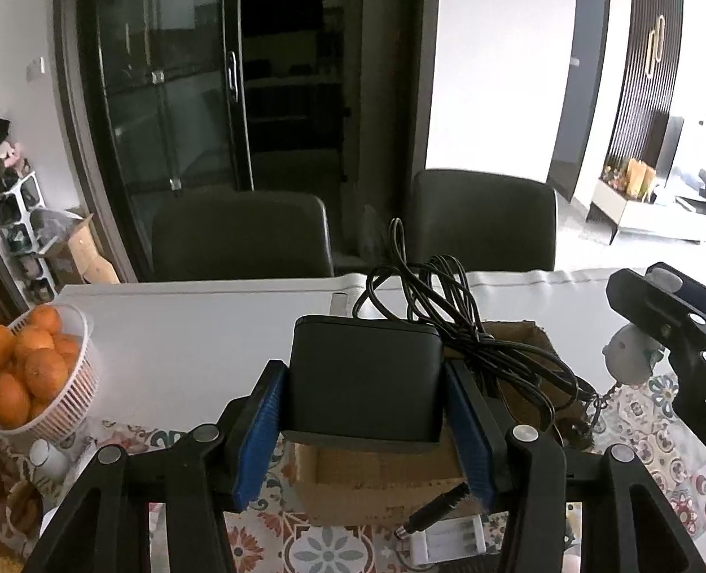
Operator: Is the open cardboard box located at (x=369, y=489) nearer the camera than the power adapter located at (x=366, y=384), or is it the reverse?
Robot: the power adapter
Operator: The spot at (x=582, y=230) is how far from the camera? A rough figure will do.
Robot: roughly 2.2 meters
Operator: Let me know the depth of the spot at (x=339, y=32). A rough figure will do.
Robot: roughly 1.3 meters
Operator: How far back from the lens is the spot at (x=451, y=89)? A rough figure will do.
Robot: roughly 1.1 meters
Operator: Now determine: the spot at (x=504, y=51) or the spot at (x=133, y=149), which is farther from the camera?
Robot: the spot at (x=133, y=149)
